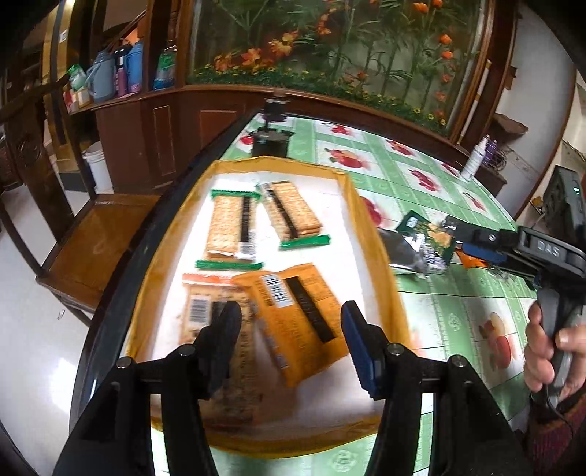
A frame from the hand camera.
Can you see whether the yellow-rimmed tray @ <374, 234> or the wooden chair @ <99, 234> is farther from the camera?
The wooden chair.

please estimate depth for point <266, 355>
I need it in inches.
I'd say 5.7in.

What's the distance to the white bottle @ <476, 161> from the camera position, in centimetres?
About 53.0cm.

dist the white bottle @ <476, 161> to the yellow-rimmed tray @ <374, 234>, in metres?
Roughly 0.692m.

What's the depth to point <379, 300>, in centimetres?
Close to 18.4cm.

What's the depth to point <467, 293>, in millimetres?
239mm from the camera.

